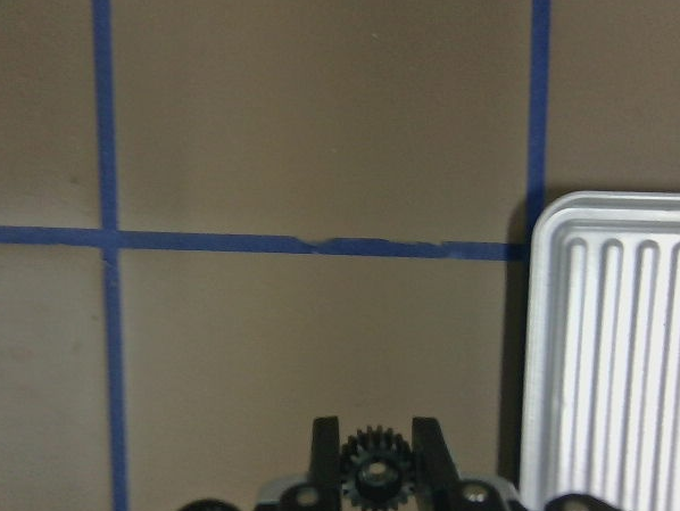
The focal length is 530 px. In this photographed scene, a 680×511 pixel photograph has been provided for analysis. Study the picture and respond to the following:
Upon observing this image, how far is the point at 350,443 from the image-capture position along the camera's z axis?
6.03 inches

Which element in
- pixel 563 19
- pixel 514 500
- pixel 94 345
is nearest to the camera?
pixel 514 500

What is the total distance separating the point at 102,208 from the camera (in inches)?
11.71

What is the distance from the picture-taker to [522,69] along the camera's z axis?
288mm

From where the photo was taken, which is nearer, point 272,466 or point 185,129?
point 185,129

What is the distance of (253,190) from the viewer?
29.6 centimetres

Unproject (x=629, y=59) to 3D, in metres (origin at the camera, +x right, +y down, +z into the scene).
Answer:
(0.157, -0.106, 0.288)

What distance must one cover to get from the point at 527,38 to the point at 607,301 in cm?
15.2

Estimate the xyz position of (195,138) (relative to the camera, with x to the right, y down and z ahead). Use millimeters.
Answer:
(-80, -65, 293)

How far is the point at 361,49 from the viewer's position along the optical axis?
0.287 metres

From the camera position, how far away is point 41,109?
0.957ft

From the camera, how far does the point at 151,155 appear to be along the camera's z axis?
294mm

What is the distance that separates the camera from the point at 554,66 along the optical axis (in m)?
0.288

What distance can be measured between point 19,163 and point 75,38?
0.076 metres

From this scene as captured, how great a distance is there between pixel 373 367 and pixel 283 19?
0.653ft

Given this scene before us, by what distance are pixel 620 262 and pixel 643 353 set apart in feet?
0.181

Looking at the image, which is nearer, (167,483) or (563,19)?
(563,19)

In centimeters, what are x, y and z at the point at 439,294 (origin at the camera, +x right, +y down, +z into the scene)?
(5.7, 2.2, 30.2)

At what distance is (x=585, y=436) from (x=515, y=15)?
24.0cm

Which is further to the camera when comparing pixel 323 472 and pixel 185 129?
pixel 185 129

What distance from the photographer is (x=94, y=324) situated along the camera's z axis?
305 mm

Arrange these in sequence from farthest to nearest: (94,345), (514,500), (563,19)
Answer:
(94,345) → (563,19) → (514,500)

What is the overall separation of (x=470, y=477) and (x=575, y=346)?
0.210 meters
